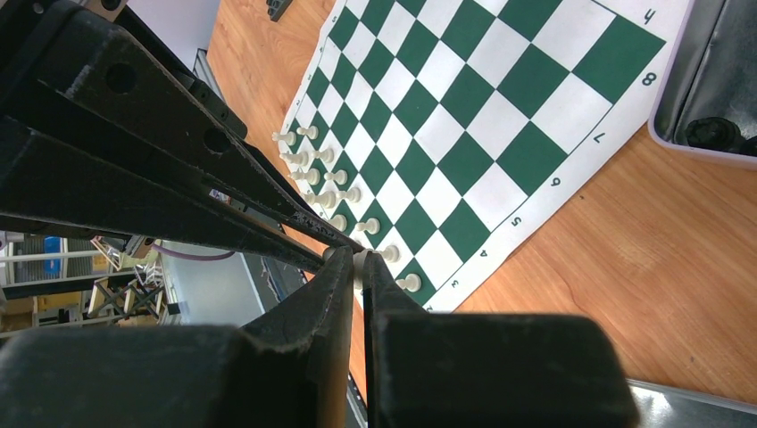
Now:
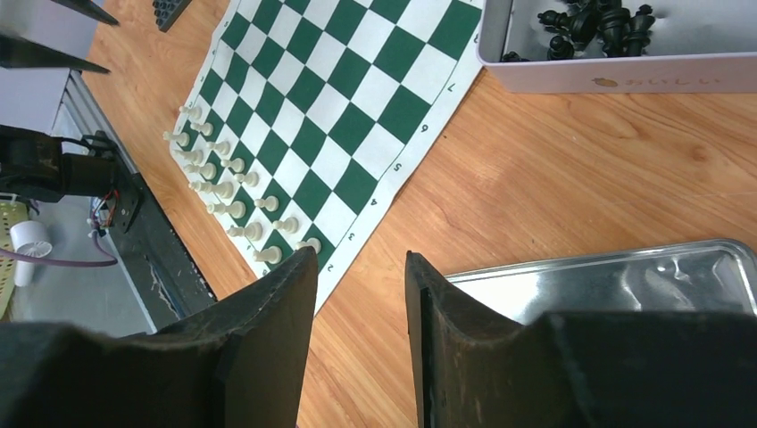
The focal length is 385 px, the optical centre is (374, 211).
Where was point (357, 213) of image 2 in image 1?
[463, 260]
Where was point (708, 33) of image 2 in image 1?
out of view
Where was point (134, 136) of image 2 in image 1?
[248, 125]
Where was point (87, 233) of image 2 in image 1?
hidden
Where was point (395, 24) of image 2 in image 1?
[531, 41]
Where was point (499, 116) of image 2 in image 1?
[665, 186]
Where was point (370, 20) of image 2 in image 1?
[498, 32]
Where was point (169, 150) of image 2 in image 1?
[278, 149]
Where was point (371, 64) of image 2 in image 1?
[495, 89]
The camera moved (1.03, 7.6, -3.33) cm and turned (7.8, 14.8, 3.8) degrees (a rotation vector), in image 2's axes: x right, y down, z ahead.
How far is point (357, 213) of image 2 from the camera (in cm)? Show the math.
In image 1: (463, 260)
Lens distortion: small
Corrected for the turn = (463, 260) rotated by (-7.8, -14.8, -3.8) degrees = (368, 310)
Parallax in y = 310 − 213 = 97 px
Pixels from centre = 310 − 211 = 99 px
Depth = (focal length × move down − pixels from centre × move ahead) ÷ parallax = (385 × 7.6 − 99 × (-3.33)) ÷ 97 = (2926 − (-329.67)) ÷ 97 = 3255.67 ÷ 97 = 33.6 cm
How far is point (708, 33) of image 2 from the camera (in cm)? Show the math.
In image 1: out of view, so can't triangulate
Estimated depth ≈ 20.7 cm
